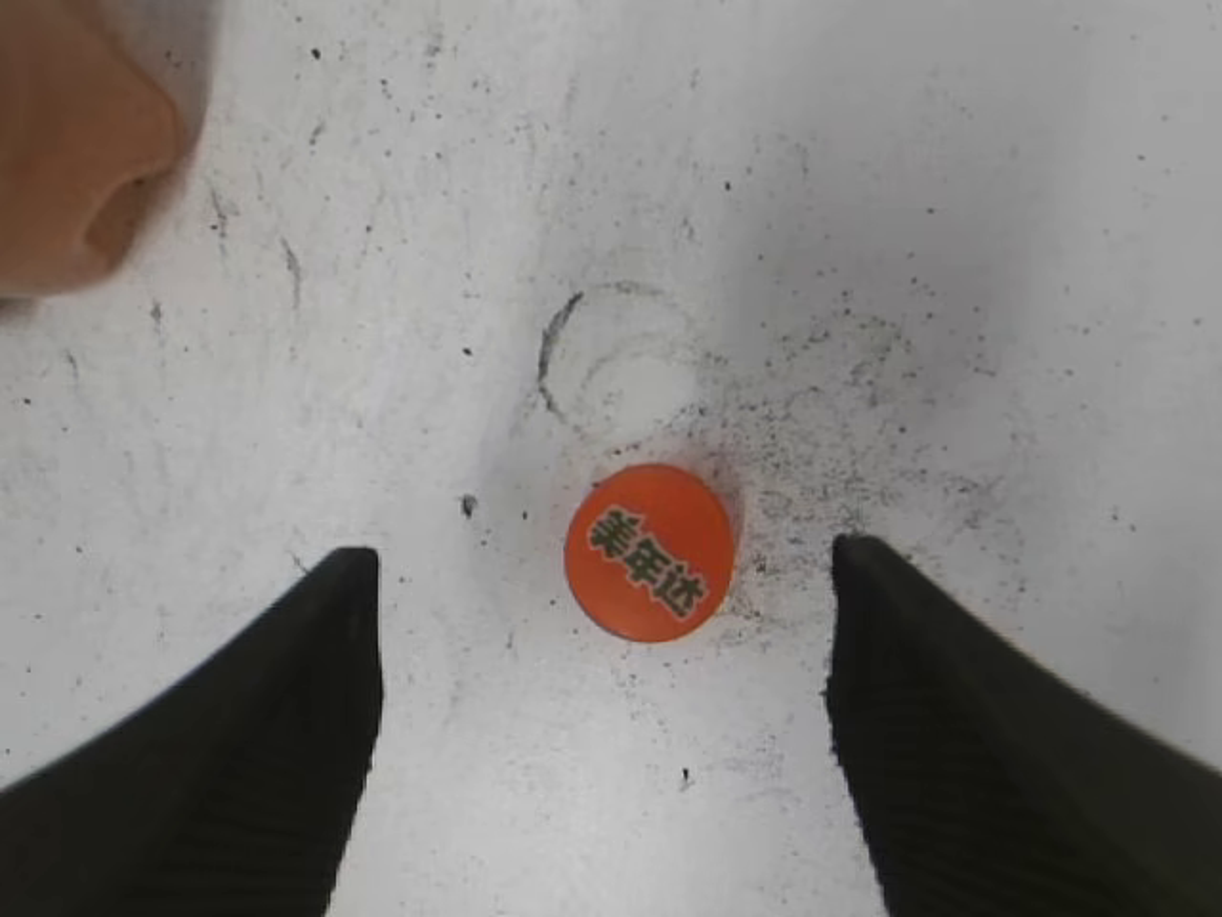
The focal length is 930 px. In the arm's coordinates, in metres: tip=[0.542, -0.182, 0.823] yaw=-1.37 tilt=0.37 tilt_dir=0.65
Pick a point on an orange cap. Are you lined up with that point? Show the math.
Orange cap: pixel (652, 539)
Spot straight below the gripper: (638, 554)
Gap right in the image: about 0.002 m
Gap up in the image: about 0.002 m
Image right, in the arm's axes = (cos(yaw), sin(yaw)) = (cos(-1.37), sin(-1.37)) = (0.199, -0.980)
Image up, in the arm's axes = (-sin(yaw), cos(yaw)) = (0.980, 0.199)
Move = gap right * image right + gap up * image up = 0.002 * (0.199, -0.980) + 0.002 * (0.980, 0.199) = (0.002, -0.002) m
Goal = tip + move = (0.542, -0.182) + (0.002, -0.002) = (0.544, -0.184) m
Distance to move = sqrt(0.002^2 + (-0.002)^2) = 0.003 m
Lined up (within 0.02 m)? 0.003 < 0.02, so yes
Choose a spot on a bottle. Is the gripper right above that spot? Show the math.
Bottle: pixel (90, 128)
Spot straight below the gripper: (638, 554)
Gap right in the image: about -0.088 m
Gap up in the image: about 0.069 m
Image right, in the arm's axes = (cos(yaw), sin(yaw)) = (cos(-1.37), sin(-1.37)) = (0.199, -0.980)
Image up, in the arm's axes = (-sin(yaw), cos(yaw)) = (0.980, 0.199)
Move = gap right * image right + gap up * image up = -0.088 * (0.199, -0.980) + 0.069 * (0.980, 0.199) = (0.050, 0.100) m
Goal = tip + move = (0.542, -0.182) + (0.050, 0.100) = (0.592, -0.082) m
Distance to move = sqrt(0.050^2 + 0.100^2) = 0.112 m
Lined up (within 0.02 m)? 0.112 >= 0.02, so no
